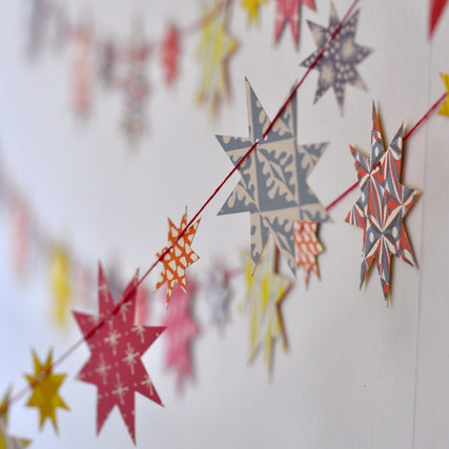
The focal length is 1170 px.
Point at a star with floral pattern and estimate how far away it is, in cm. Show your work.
Pixel: (383, 205)
Edges: (374, 106), (387, 302)
Size in the image = sqrt((387 - 374)**2 + (302 - 106)**2) = 196 px
Real size ~ 9.9 cm
Depth = focal length * real size / size in the image = 1170 * 9.9 / 196 = 59.1 cm
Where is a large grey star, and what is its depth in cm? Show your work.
Pixel: (272, 179)
Edges: (245, 80), (293, 271)
Size in the image = sqrt((293 - 245)**2 + (271 - 80)**2) = 197 px
Real size ~ 10.1 cm
Depth = focal length * real size / size in the image = 1170 * 10.1 / 197 = 60.0 cm
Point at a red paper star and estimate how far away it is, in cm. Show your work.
Pixel: (116, 354)
Edges: (101, 268), (133, 439)
Size in the image = sqrt((133 - 101)**2 + (439 - 268)**2) = 174 px
Real size ~ 10.2 cm
Depth = focal length * real size / size in the image = 1170 * 10.2 / 174 = 68.6 cm
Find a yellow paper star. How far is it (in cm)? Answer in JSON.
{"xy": [215, 55], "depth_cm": 77.5}
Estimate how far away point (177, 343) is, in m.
0.80
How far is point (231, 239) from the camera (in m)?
0.75
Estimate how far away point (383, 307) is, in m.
0.60
